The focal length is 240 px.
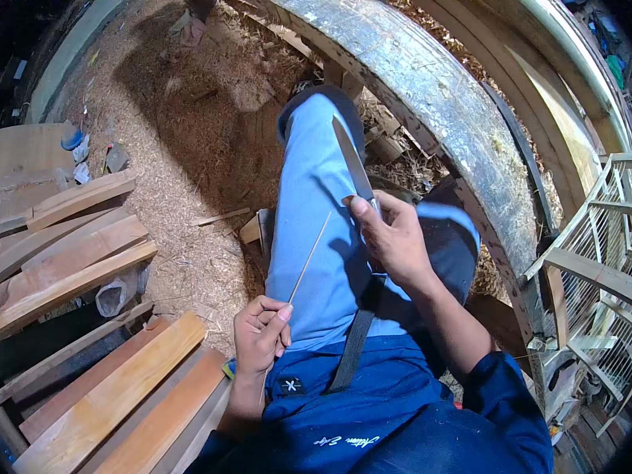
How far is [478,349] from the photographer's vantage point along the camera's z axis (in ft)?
0.882

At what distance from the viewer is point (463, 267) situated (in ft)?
1.327

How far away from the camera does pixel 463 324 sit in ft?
0.901

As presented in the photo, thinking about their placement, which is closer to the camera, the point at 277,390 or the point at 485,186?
the point at 485,186

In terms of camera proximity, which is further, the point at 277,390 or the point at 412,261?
the point at 277,390

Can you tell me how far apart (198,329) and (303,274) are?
772 mm

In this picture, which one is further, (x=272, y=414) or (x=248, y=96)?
(x=248, y=96)

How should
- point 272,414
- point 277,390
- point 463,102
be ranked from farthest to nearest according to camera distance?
point 277,390
point 272,414
point 463,102

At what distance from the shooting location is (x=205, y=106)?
0.841m

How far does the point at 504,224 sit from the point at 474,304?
508mm

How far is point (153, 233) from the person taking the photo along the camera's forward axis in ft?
2.865

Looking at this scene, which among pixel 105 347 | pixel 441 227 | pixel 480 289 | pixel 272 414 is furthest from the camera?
pixel 105 347

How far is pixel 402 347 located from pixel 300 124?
360 millimetres

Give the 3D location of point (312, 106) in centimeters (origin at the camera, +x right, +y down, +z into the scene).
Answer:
(-0.4, -18.6, 31.1)

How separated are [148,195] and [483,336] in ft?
3.936

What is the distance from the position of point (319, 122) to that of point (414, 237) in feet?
0.643

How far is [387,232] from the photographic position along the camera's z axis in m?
0.265

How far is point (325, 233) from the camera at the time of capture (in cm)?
31.6

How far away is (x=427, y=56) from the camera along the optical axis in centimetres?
23.0

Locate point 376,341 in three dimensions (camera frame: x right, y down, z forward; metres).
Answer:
(0.086, 0.147, 0.312)

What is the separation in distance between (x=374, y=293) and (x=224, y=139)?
2.630ft

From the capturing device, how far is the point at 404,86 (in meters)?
0.241

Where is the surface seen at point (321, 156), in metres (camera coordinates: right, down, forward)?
(0.007, -0.107, 0.309)
